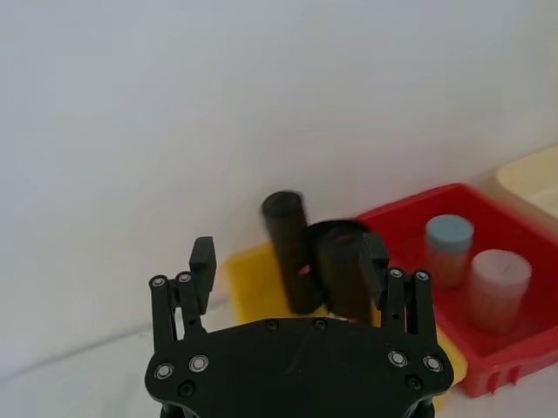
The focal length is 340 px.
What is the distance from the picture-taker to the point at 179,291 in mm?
147

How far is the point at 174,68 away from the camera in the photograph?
325mm

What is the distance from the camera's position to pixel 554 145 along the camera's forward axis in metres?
0.528

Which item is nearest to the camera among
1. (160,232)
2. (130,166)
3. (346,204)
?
(130,166)

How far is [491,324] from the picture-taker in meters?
0.360

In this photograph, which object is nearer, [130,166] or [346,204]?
[130,166]

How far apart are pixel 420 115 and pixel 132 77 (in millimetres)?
339

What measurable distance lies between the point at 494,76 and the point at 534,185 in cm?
19.2

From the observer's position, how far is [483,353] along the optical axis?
0.353m

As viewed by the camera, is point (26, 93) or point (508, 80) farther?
point (508, 80)

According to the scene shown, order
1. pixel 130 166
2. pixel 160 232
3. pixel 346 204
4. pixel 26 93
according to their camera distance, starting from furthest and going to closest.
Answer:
pixel 346 204 > pixel 160 232 > pixel 130 166 > pixel 26 93

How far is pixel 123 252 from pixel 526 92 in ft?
1.898

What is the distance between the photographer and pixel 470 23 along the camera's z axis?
1.329ft

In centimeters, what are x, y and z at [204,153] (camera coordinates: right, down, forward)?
(-8.1, -6.3, 37.9)

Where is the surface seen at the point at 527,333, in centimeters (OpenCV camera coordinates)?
(26.8, 13.3, 36.4)

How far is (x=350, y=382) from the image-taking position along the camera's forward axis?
0.326ft

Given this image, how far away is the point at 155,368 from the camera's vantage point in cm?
10.9

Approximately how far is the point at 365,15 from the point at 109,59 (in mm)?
259

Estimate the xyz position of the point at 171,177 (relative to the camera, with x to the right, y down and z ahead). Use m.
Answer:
(-0.119, -0.037, 0.383)

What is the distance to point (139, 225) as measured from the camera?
1.321 ft

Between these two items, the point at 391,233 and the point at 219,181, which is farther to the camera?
the point at 391,233

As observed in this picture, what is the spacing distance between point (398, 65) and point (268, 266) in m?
0.301

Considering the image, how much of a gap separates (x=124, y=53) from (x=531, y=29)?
0.486 meters
